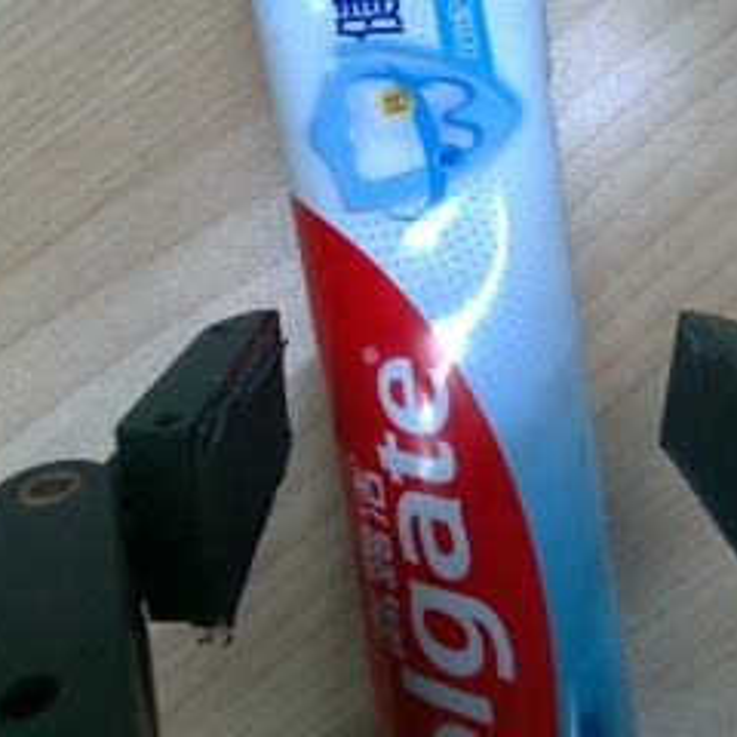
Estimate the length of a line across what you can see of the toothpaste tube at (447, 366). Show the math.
Real span ≈ 3.7 cm
Edges: (327, 382), (580, 350)
Apparent span = √((580 − 327)² + (382 − 350)²) = 255 px
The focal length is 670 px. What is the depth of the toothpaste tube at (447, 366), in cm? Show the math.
Depth = focal length × real span / apparent span = 670 × 3.7 / 255 = 9.7 cm
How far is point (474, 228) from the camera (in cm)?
9.4
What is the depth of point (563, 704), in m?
0.091
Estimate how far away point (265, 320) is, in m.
0.095
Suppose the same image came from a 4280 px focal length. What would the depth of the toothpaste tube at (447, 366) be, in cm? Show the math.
Depth = focal length × real span / apparent span = 4280 × 3.7 / 255 = 62.1 cm
